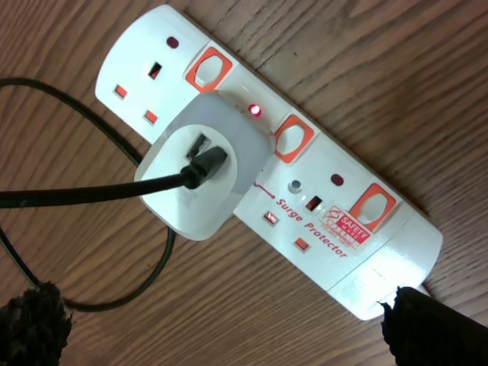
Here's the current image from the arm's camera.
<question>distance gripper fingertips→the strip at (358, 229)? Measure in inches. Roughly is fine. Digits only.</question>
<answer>4</answer>
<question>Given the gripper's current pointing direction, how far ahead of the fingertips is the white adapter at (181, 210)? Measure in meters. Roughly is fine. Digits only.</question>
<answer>0.06</answer>
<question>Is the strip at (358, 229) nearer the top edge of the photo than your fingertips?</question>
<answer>yes</answer>
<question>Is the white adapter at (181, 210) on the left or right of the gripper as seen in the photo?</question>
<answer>left</answer>
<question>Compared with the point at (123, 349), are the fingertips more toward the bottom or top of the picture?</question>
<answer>top</answer>
